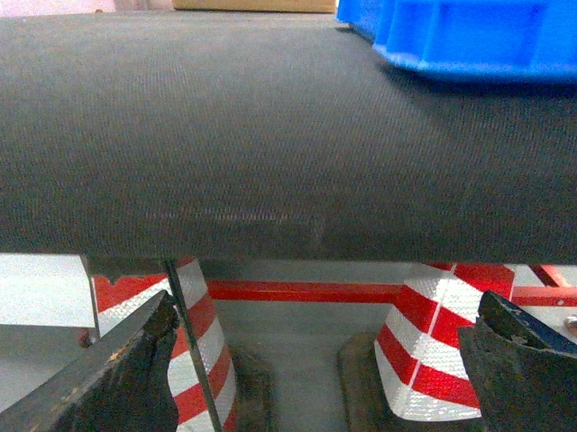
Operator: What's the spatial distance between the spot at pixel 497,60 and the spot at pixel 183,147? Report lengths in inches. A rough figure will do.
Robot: 5 inches
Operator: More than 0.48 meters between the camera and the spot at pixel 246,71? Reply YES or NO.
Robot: NO
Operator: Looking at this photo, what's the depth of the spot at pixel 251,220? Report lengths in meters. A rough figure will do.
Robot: 0.15 meters
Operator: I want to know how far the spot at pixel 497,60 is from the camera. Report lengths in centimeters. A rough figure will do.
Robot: 15 centimeters
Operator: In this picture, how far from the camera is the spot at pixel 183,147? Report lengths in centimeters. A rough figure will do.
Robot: 15 centimeters
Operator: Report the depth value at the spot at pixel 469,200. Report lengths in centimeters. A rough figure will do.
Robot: 15 centimeters
